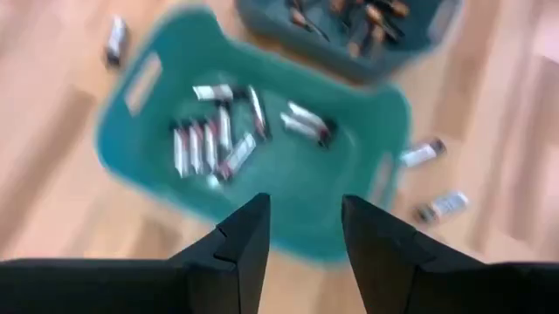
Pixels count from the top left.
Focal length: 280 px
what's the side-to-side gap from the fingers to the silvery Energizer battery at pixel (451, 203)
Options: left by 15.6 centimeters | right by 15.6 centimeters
right by 15.6 centimeters
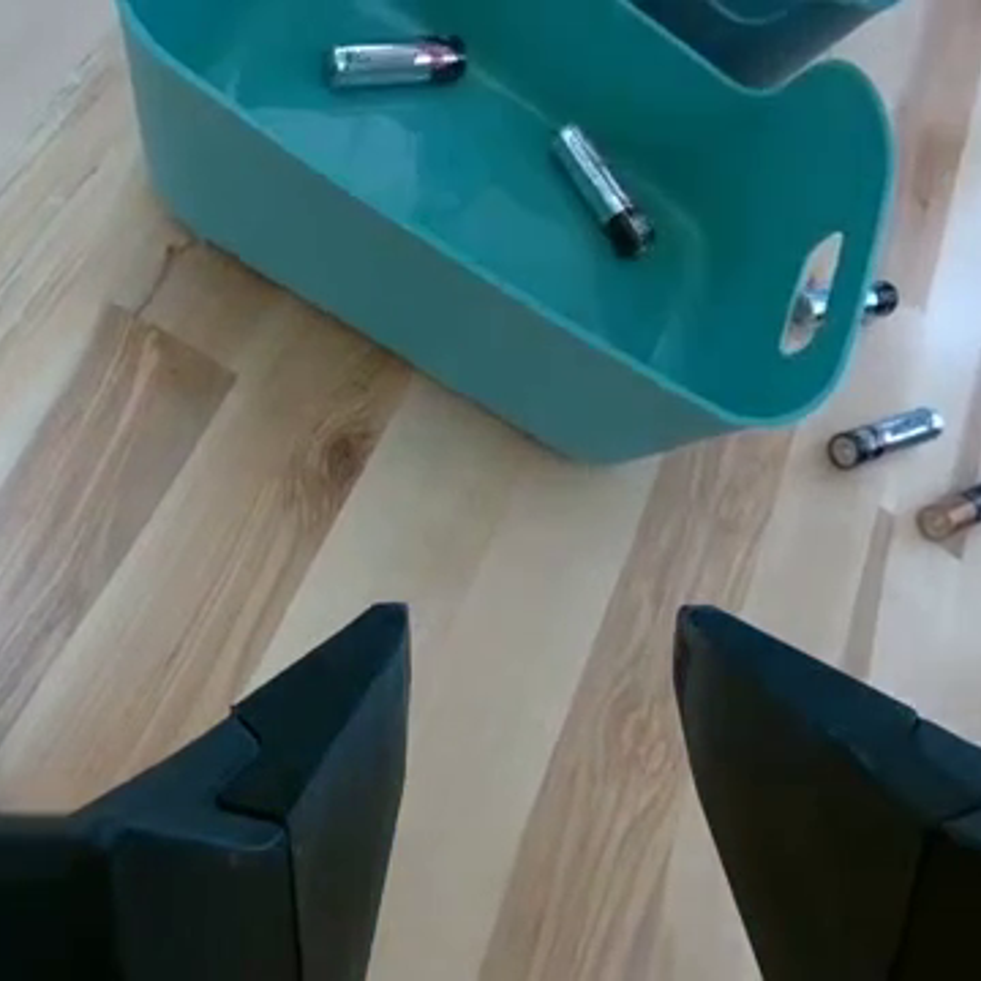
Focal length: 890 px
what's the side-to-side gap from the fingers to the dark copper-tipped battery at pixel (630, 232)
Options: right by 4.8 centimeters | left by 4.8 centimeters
right by 4.8 centimeters
